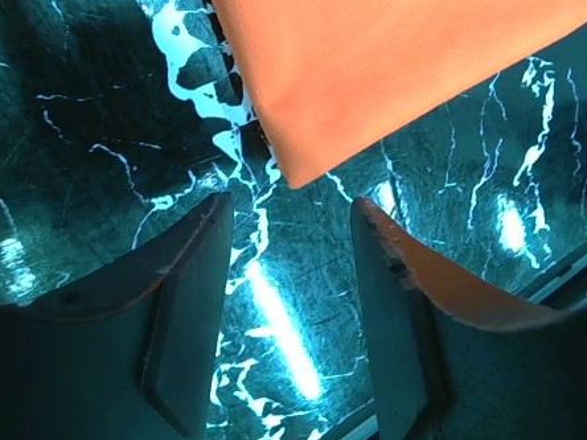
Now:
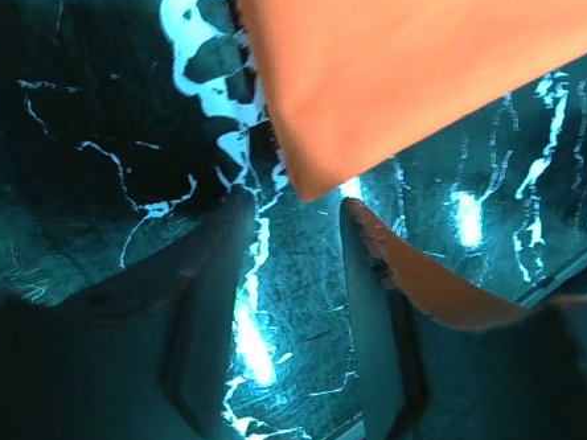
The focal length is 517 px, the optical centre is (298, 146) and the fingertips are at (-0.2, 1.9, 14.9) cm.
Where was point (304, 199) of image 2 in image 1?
[295, 190]
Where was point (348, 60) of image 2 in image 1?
[321, 58]
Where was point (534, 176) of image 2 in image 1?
[530, 163]
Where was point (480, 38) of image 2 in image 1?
[453, 33]
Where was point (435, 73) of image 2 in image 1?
[410, 68]
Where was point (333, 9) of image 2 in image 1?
[305, 17]
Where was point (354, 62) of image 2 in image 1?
[327, 60]
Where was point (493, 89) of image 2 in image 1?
[467, 77]
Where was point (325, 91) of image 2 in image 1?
[302, 89]
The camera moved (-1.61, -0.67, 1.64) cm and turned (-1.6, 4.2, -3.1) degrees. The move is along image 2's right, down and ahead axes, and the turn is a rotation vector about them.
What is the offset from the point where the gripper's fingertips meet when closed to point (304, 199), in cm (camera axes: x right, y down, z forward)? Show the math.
In image 1: (295, 190)
Lens distortion: small
With the camera's turn undone = (295, 190) rotated by (1.6, -4.2, 3.1) degrees = (255, 174)
Disparity in x = 255 - 304 = -49 px
Pixels from centre = 255 - 298 = -43 px
Depth = (focal length · move right - pixels from centre · move ahead) / disparity = (517 · (-1.61) - (-43) · 1.64) / (-49) = (-832.37 - (-70.52)) / (-49) = -761.85 / (-49) = 15.5 cm
Right of the camera = (x - centre x) · depth / focal length = (304 - 298) · 15.5 / 517 = 0.2 cm
Down from the camera = (y - centre y) · depth / focal length = (199 - 146) · 15.5 / 517 = 1.6 cm
Offset = (right, down, depth) - fingertips = (0.2, 1.6, 15.5) - (-0.2, 1.9, 14.9) = (0.4, -0.3, 0.6) cm
Would closing now pinch that exact spot? maybe
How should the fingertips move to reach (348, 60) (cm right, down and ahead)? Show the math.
In image 1: (321, 58)
Lens distortion: small
With the camera's turn undone = (321, 58) rotated by (1.6, -4.2, 3.1) degrees = (288, 44)
Disparity in x = 288 - 348 = -60 px
Pixels from centre = 288 - 298 = -10 px
Depth = (focal length · move right - pixels from centre · move ahead) / disparity = (517 · (-1.61) - (-10) · 1.64) / (-60) = (-832.37 - (-16.4)) / (-60) = -815.97 / (-60) = 13.6 cm
Right of the camera = (x - centre x) · depth / focal length = (348 - 298) · 13.6 / 517 = 1.3 cm
Down from the camera = (y - centre y) · depth / focal length = (60 - 146) · 13.6 / 517 = -2.3 cm
Offset = (right, down, depth) - fingertips = (1.3, -2.3, 13.6) - (-0.2, 1.9, 14.9) = (1.5, -4.2, -1.3) cm
Would closing now pinch that exact spot? no
